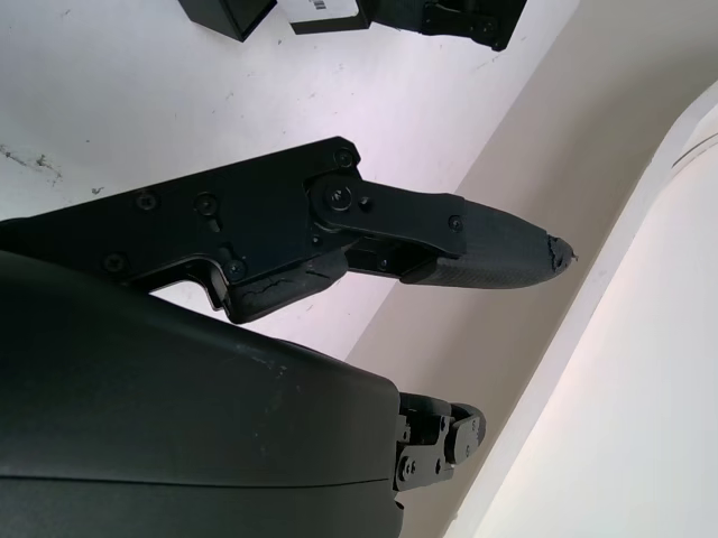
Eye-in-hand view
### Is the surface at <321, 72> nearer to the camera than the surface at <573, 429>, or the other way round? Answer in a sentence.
It looks like the surface at <321, 72> is nearer.

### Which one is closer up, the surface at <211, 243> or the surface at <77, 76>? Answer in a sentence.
The surface at <211, 243> is in front.

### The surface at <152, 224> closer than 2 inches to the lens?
no

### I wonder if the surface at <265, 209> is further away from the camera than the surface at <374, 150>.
no

